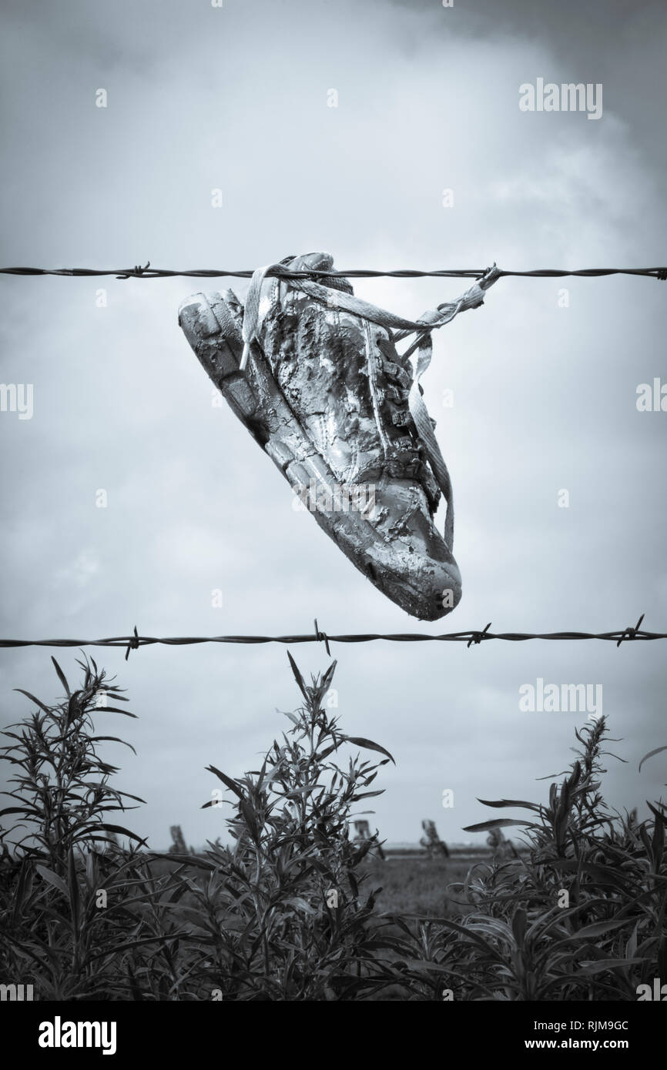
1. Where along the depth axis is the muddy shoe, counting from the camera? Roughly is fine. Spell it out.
ninety-eight centimetres
